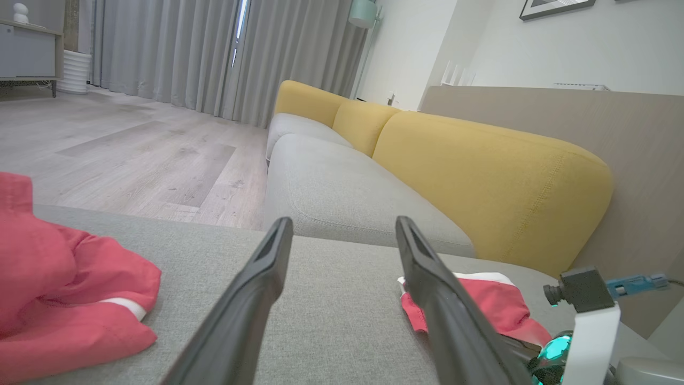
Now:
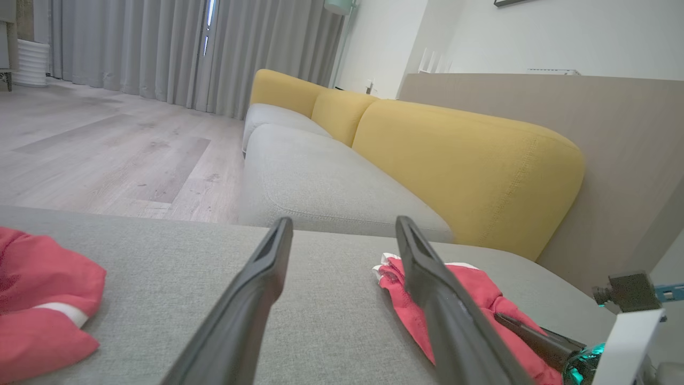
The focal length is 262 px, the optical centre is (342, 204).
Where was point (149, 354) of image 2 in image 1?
hidden
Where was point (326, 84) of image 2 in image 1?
[347, 95]
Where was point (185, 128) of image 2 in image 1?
[212, 136]
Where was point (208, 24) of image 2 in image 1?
[237, 38]
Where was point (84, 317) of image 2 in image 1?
[143, 312]
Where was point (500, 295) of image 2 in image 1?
[527, 314]
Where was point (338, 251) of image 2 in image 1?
[364, 261]
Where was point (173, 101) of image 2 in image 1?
[201, 110]
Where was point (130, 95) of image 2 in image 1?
[162, 103]
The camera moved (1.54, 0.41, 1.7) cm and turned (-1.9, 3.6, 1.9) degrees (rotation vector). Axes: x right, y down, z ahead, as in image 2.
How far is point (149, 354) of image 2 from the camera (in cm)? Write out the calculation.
Same point in image 1: hidden, so can't triangulate
Estimated depth ≈ 16.8 cm
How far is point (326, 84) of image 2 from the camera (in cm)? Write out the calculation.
Same point in image 1: (347, 95)
Lens distortion: small
With the camera's turn undone = (347, 95) rotated by (1.9, -3.6, -1.9) degrees = (327, 85)
Shift in x = 327 − 326 = 1 px, too small to triangulate
Estimated depth ≈ 341.4 cm
